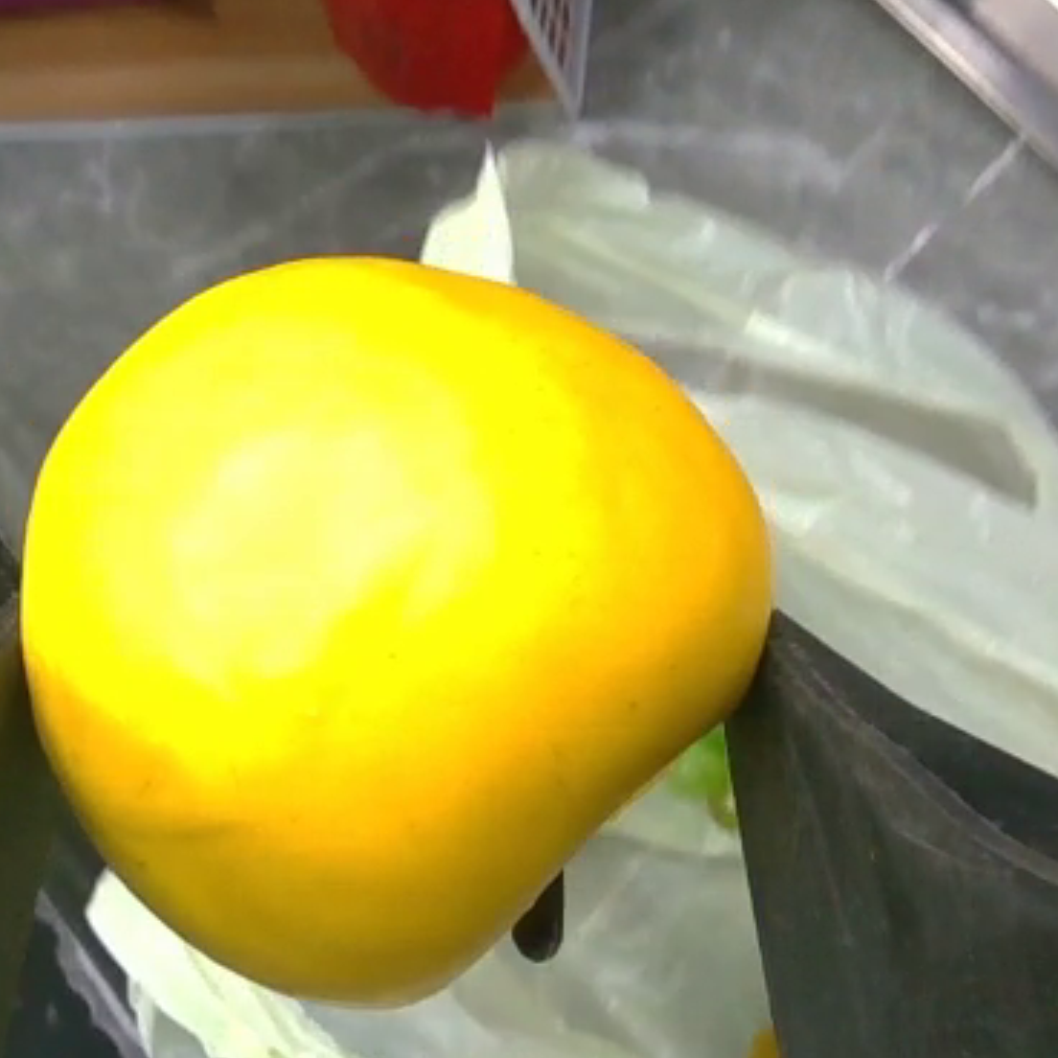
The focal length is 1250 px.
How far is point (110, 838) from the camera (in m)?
0.111
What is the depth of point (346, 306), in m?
0.114
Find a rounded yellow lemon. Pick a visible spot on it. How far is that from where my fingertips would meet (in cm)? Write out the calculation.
Where the fingertips would meet: at (399, 623), depth ≈ 14.9 cm
Rounded yellow lemon: at (386, 616), depth ≈ 10.2 cm
Ahead = object depth - fingertip depth = 10.2 - 14.9 = -4.7 cm
Right of the fingertips ≈ 0.1 cm
Down from the fingertips ≈ -0.6 cm
Straight-line distance = √(ahead² + right² + down²) = √((-4.7)² + 0.1² + (-0.6)²) = 4.7 cm
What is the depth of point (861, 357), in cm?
24.8
